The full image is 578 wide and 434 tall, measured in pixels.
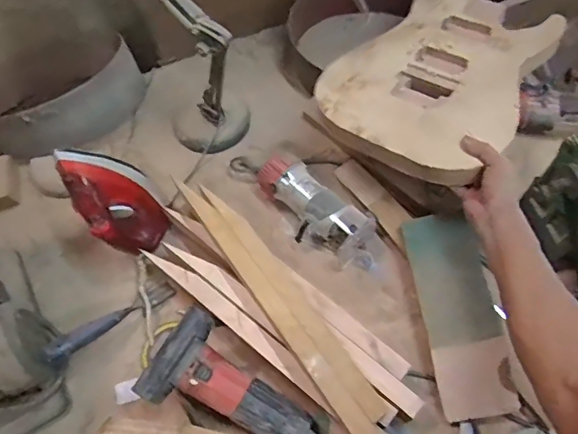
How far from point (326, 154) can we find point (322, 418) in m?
0.462

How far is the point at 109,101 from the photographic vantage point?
91.9 centimetres

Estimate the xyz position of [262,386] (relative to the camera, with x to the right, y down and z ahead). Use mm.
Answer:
(-35, 233, 667)

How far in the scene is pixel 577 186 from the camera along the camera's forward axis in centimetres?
55.8

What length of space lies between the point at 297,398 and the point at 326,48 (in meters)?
0.711

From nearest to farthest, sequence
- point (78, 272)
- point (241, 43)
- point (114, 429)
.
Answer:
1. point (114, 429)
2. point (78, 272)
3. point (241, 43)

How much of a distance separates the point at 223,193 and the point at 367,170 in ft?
0.858

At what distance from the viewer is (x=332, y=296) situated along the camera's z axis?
78.3cm

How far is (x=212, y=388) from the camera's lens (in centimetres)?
64.7

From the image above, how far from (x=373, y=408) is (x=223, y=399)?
7.93 inches

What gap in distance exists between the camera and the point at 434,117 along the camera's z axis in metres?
0.672

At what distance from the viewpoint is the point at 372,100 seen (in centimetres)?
69.1

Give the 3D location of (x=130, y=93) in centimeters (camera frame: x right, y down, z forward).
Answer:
(-30.4, -23.9, 95.2)

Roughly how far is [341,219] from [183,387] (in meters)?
0.331

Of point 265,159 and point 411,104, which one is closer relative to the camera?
point 411,104

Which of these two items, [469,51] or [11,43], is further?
[11,43]

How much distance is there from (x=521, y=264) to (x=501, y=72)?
319 millimetres

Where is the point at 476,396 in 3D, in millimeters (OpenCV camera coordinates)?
(266, 255, 667)

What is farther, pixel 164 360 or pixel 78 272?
pixel 78 272

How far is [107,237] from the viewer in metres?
0.703

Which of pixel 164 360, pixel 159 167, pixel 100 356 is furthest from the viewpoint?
pixel 159 167

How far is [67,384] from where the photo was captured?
749mm

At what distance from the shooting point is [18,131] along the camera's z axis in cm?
86.7
